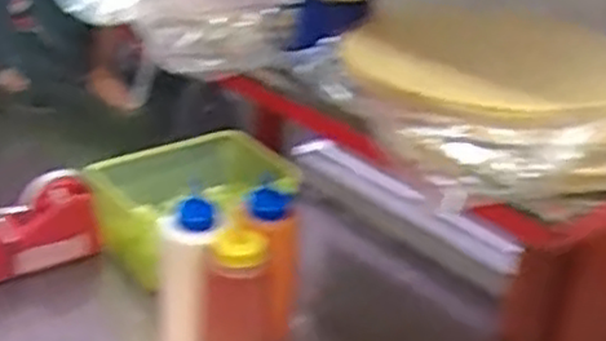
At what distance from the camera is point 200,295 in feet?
2.211

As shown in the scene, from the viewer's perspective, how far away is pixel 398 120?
55.7 cm

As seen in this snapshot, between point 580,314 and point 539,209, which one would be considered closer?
point 539,209

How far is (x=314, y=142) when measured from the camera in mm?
1239

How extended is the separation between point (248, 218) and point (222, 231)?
4.6 cm

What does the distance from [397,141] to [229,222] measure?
18.6 centimetres

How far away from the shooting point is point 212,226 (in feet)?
2.212

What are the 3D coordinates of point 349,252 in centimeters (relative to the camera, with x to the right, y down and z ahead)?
(6.1, 10.9, 106.3)

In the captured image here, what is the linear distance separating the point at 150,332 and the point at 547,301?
0.399 m

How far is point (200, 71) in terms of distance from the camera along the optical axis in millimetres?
722

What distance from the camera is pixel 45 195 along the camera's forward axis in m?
0.887

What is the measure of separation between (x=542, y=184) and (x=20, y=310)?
0.591 metres

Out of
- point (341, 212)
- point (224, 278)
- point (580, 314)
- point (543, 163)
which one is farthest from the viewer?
point (341, 212)

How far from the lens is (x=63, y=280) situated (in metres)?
0.901

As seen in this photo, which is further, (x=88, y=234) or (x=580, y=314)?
(x=88, y=234)

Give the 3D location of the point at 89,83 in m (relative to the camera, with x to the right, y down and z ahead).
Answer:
(-0.780, -0.320, 2.867)

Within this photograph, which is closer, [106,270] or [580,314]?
[580,314]

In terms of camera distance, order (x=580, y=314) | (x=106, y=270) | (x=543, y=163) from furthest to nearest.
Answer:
(x=106, y=270) > (x=580, y=314) > (x=543, y=163)

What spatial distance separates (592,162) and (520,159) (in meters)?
0.048

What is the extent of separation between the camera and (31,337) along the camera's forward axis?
816 mm

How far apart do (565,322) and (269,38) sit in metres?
0.405

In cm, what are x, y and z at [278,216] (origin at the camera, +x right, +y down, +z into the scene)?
(-2.2, 4.1, 70.9)

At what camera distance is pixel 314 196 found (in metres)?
1.158
